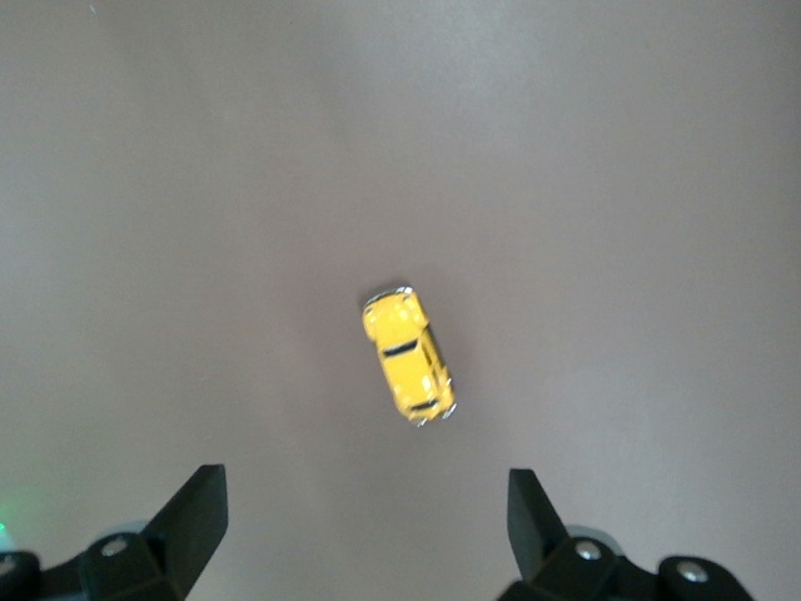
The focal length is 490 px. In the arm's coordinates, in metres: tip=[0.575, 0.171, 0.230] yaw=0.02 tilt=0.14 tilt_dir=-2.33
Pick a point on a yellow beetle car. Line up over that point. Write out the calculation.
Yellow beetle car: pixel (393, 316)
Spot straight below the gripper: (414, 320)
Error right in the picture ≈ -0.016 m
Error up in the picture ≈ 0.003 m
Picture right, in the arm's axes = (cos(yaw), sin(yaw)) = (cos(0.02), sin(0.02)) = (1.000, 0.020)
Picture up, in the arm's axes = (-sin(yaw), cos(yaw)) = (-0.020, 1.000)
Move = error right × picture right + error up × picture up = -0.016 × (1.000, 0.020) + 0.003 × (-0.020, 1.000) = (-0.016, 0.003) m
Goal = tip + move = (0.575, 0.171) + (-0.016, 0.003) = (0.559, 0.174) m
Length of the move = √((-0.016)² + 0.003²) = 0.016 m
Lined up before moving (within 0.02 m)? 0.016 < 0.02, so yes
